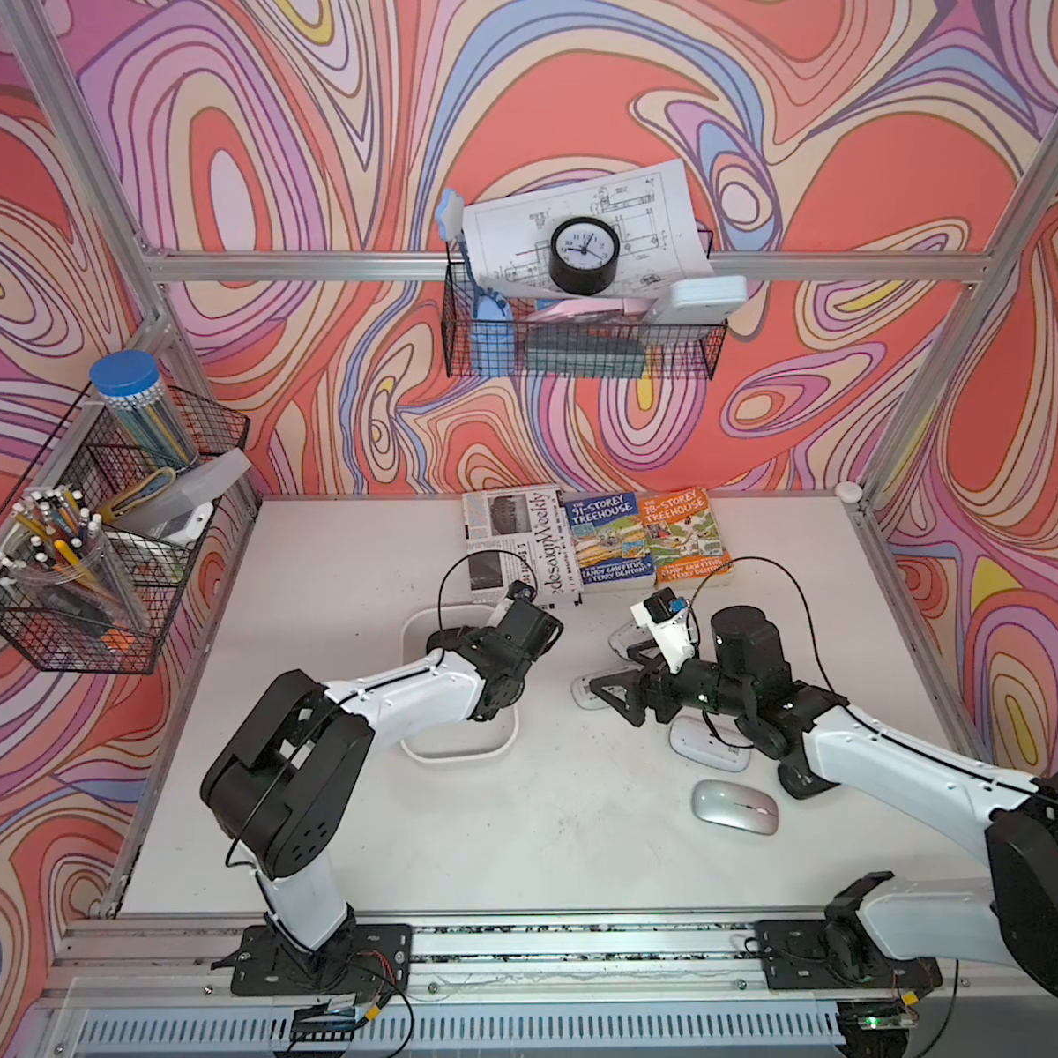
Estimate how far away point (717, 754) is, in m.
0.878
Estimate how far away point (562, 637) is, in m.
0.773
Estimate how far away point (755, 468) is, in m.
1.237
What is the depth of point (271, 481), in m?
1.231
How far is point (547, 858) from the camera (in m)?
0.827
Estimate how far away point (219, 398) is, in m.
1.089
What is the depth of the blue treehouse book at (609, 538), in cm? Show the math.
True size ~ 12.6 cm
Opposite edges: (574, 546), (644, 531)
Size in pixels = sqrt((644 - 574)**2 + (546 - 531)**2) = 72 px
Focal length ~ 650 px
Distance = focal length * true size / size in pixels = 650 * 12.6 / 72 = 113.8 cm
